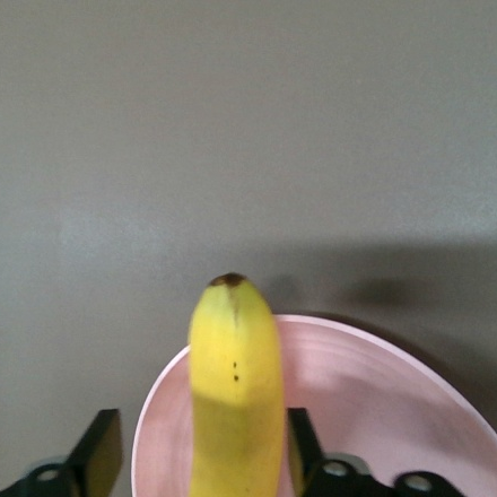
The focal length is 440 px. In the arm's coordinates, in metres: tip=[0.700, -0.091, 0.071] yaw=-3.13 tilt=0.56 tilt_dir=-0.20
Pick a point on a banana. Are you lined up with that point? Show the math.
Banana: at (235, 419)
Going straight down, the gripper lands at: (206, 430)
Gap right in the image ≈ 0.012 m
Gap up in the image ≈ 0.006 m
Image right, in the arm's axes = (cos(yaw), sin(yaw)) = (cos(-3.13), sin(-3.13)) = (-1.000, -0.012)
Image up, in the arm's axes = (-sin(yaw), cos(yaw)) = (0.012, -1.000)
Move = gap right × image right + gap up × image up = 0.012 × (-1.000, -0.012) + 0.006 × (0.012, -1.000) = (-0.012, -0.006) m
Target = tip + move = (0.700, -0.091) + (-0.012, -0.006) = (0.688, -0.097) m
Length of the move = √((-0.012)² + (-0.006)²) = 0.013 m
Lined up (within 0.02 m)? 0.013 < 0.02, so yes
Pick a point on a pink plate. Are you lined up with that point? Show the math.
Pink plate: at (376, 419)
Going straight down, the gripper lands at: (206, 430)
Gap right in the image ≈ 0.049 m
Gap up in the image ≈ -0.007 m, ignoring height (the point only appears above the landing spot because of the viewpoint)
Image right, in the arm's axes = (cos(yaw), sin(yaw)) = (cos(-3.13), sin(-3.13)) = (-1.000, -0.012)
Image up, in the arm's axes = (-sin(yaw), cos(yaw)) = (0.012, -1.000)
Move = gap right × image right + gap up × image up = 0.049 × (-1.000, -0.012) + (-0.007) × (0.012, -1.000) = (-0.049, 0.006) m
Target = tip + move = (0.700, -0.091) + (-0.049, 0.006) = (0.651, -0.085) m
Length of the move = √((-0.049)² + 0.006²) = 0.049 m
Lined up (within 0.02 m)? 0.049 ≥ 0.02, so no
